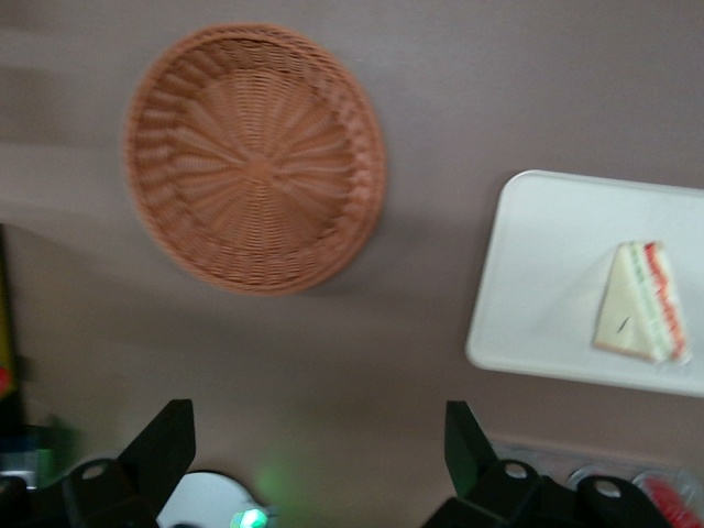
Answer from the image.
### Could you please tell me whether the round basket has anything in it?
No, it's empty.

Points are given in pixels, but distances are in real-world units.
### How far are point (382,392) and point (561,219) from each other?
334 millimetres

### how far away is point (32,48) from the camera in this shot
494 millimetres

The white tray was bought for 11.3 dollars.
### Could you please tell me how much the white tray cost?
11.3 dollars

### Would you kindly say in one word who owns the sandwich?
Unknown

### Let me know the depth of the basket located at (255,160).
508 millimetres

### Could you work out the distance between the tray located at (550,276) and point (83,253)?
620 millimetres

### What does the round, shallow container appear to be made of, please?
Woven wicker or rattan

